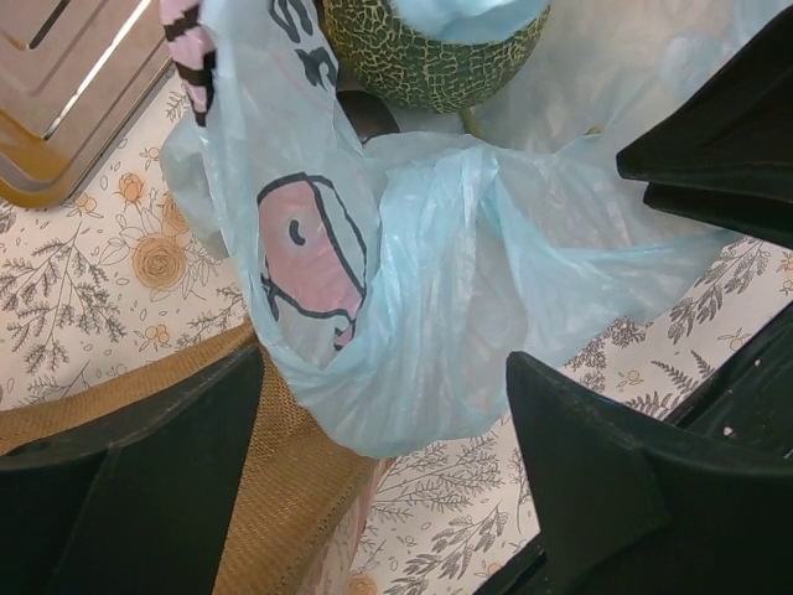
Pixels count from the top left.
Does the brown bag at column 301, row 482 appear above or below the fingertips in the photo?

below

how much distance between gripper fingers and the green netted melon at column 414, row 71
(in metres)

0.173

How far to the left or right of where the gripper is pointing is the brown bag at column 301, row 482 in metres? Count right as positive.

-0.040

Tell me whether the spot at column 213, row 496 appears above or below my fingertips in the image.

below

